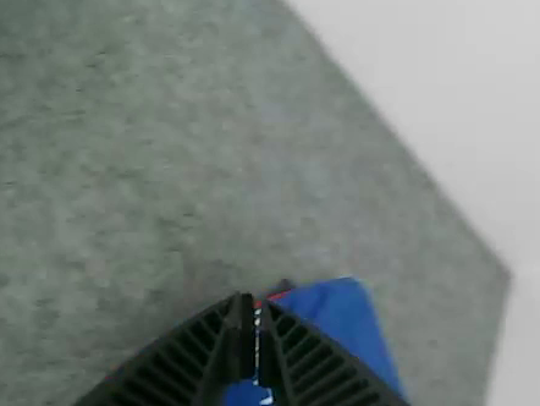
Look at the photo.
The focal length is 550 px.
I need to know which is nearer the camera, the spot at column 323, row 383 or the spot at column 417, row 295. the spot at column 323, row 383
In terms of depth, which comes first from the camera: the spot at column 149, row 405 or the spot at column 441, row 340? That would be the spot at column 149, row 405.
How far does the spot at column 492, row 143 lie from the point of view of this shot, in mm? It's 570mm away.
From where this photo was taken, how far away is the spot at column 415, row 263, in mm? Approximately 559mm.
